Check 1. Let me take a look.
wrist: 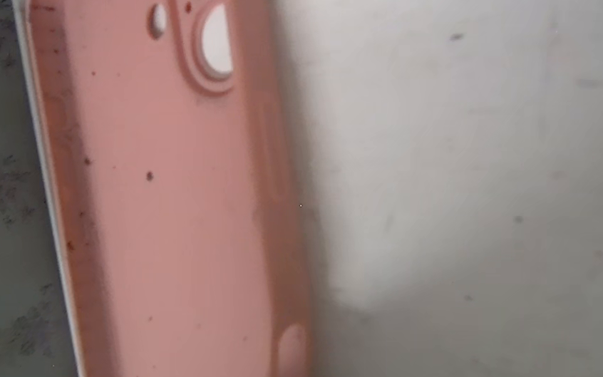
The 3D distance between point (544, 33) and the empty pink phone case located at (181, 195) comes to 0.08 meters.
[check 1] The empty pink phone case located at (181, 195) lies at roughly 0.11 meters from the camera.
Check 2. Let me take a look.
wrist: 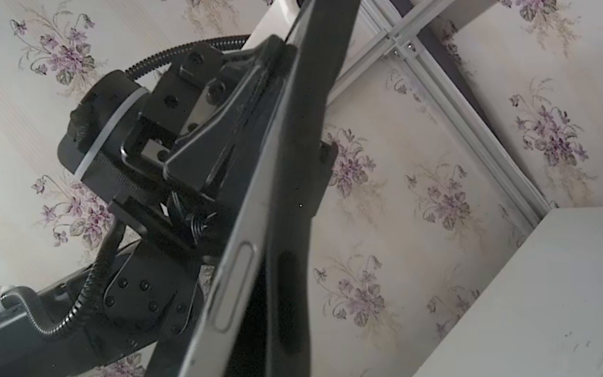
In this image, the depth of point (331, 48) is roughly 0.13 meters.
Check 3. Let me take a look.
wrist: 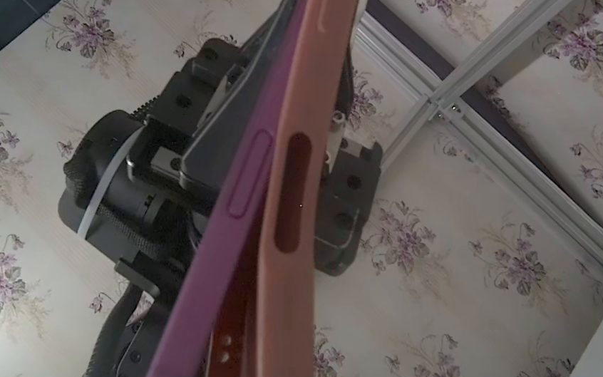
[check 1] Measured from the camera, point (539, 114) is 0.07 meters away.
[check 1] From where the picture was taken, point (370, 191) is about 0.09 meters away.
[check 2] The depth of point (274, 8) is 0.26 meters.
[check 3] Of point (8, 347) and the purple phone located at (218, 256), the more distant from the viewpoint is point (8, 347).
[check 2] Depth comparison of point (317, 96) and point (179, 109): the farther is point (179, 109).
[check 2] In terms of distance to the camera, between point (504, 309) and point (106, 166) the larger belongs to point (504, 309).
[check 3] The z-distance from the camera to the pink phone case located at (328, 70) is 0.10 meters.
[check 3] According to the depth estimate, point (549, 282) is 0.80 meters from the camera.
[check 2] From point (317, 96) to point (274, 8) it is 0.16 meters.
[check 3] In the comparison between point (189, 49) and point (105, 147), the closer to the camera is point (105, 147).
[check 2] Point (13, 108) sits 0.68 meters from the camera.
